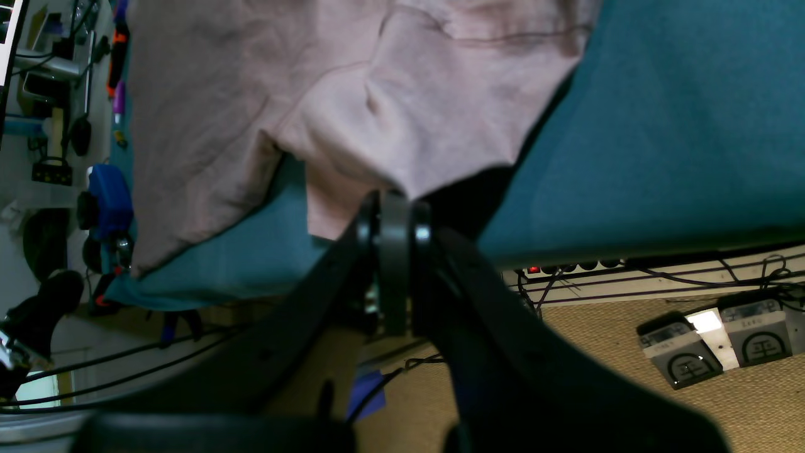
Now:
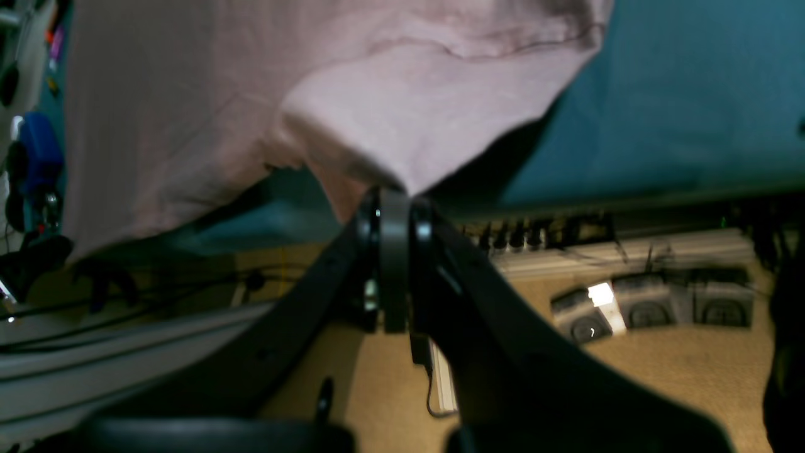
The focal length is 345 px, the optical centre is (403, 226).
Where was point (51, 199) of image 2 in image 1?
[123, 244]
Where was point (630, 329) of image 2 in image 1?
[744, 367]
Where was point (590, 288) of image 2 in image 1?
[690, 318]
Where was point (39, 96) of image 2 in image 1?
[110, 149]
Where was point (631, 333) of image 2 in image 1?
[745, 372]
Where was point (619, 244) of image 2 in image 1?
[724, 263]
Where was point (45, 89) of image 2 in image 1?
[114, 141]
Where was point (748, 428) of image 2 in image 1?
out of view
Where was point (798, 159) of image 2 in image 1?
out of view
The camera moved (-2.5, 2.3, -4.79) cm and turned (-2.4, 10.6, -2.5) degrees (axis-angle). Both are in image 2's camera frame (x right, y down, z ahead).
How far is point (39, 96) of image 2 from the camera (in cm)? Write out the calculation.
Match in image 1: (110, 149)
Lens distortion: too large to triangulate
Depth ≈ 51.7 cm
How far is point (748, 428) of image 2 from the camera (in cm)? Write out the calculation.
Match in image 1: out of view, so can't triangulate
Depth ≈ 72.1 cm
